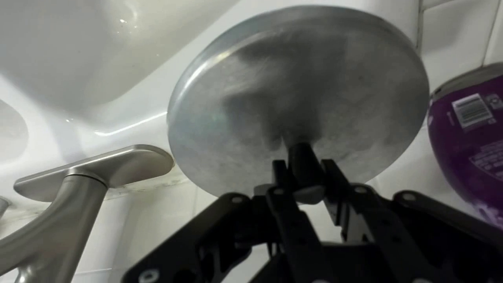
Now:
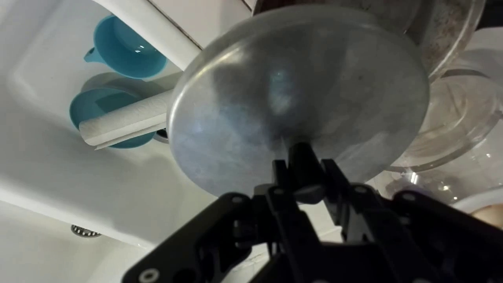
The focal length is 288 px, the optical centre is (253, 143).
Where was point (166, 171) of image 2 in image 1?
[99, 15]
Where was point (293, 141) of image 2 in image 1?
moved
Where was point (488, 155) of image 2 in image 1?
out of view
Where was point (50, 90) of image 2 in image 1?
out of view
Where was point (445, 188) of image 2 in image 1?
out of view
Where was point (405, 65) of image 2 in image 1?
moved
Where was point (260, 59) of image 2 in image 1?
moved
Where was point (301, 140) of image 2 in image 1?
moved
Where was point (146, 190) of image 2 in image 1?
[55, 24]
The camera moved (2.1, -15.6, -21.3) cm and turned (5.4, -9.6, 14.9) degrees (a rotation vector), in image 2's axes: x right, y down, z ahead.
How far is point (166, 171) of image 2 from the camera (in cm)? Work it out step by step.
Match in image 1: (99, 15)
Lens distortion: small
Corrected for the turn = (99, 15) rotated by (-5.4, 9.6, -14.9) degrees = (139, 87)
Disparity in y = 87 - 171 = -84 px
Pixels from centre = 87 - 143 = -56 px
Depth = (focal length * move down - pixels from centre * move ahead) / disparity = (288 * (-15.6) - (-56) * (-21.3)) / (-84) = (-4492.8 - 1192.8) / (-84) = -5685.6 / (-84) = 67.7 cm
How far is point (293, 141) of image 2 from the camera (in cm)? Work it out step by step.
Match in image 1: it moved, so can't triangulate
Depth: about 17.3 cm
